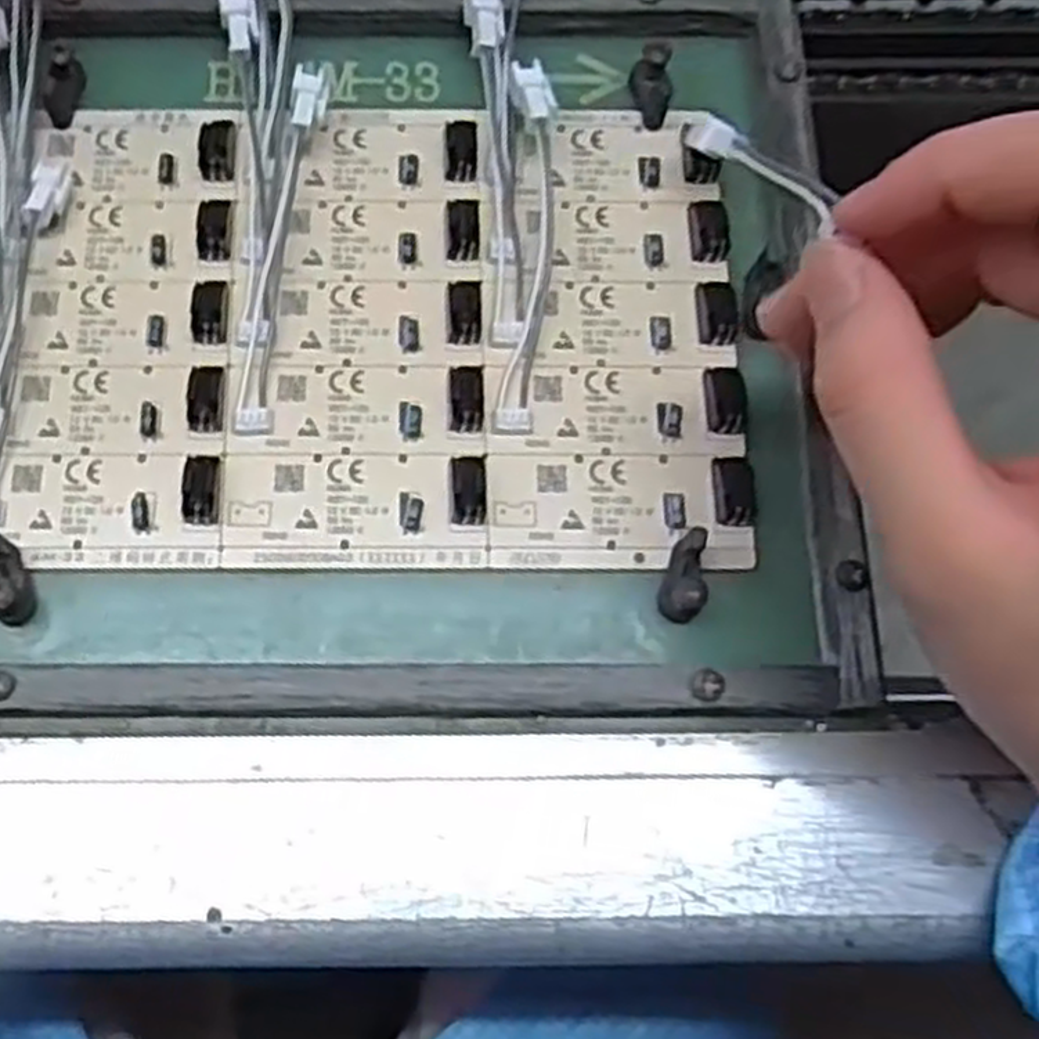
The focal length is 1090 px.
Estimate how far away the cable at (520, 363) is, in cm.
28.2
